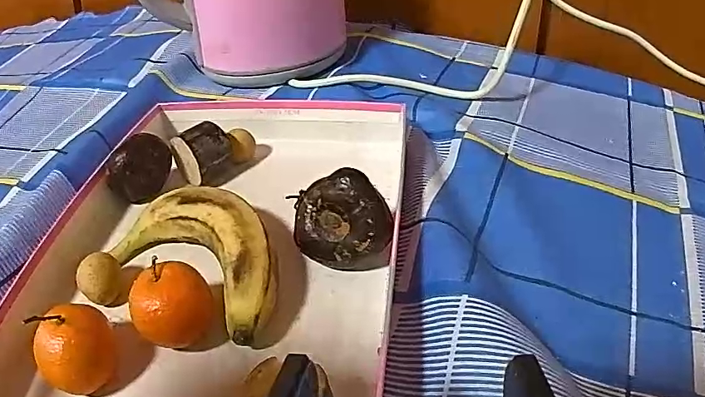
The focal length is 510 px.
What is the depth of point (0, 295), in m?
0.214
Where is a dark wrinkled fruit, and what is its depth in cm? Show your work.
Pixel: (344, 221)
Edge pixels: (340, 269), (347, 167)
Size in the image = sqrt((347 - 340)**2 + (269 - 167)**2) = 102 px
Physical size ~ 4.9 cm
Distance = focal length * physical size / size in the image = 510 * 4.9 / 102 = 24.5 cm
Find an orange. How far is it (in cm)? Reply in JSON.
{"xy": [71, 341], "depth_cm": 17.4}
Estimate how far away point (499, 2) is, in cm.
50.4
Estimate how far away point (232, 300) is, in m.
0.212
